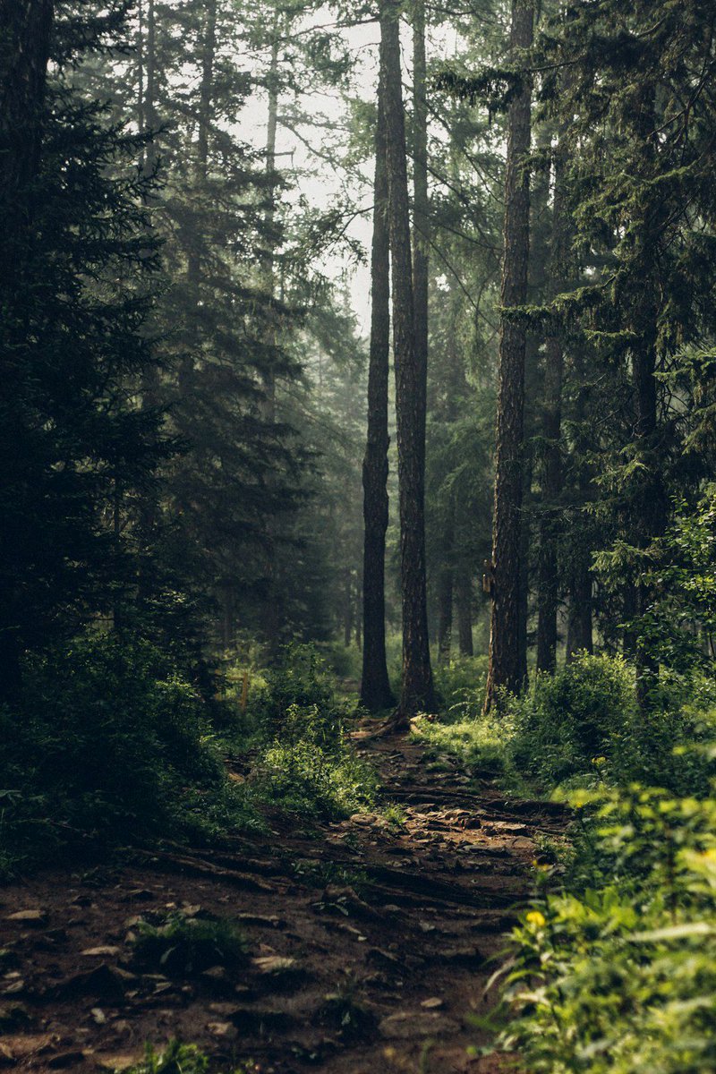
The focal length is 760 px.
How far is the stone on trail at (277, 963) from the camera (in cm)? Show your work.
Edges: (252, 964), (297, 964)
Real size ≈ 25.6 cm
Size in pixels = 297 − 252 = 45 px
Distance = focal length × real size ÷ size in pixels = 760 × 25.6 ÷ 45 = 432.4 cm
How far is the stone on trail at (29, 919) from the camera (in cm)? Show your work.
Edges: (5, 918), (47, 918)
Real size ≈ 25.1 cm
Size in pixels = 47 − 5 = 42 px
Distance = focal length × real size ÷ size in pixels = 760 × 25.1 ÷ 42 = 454.2 cm
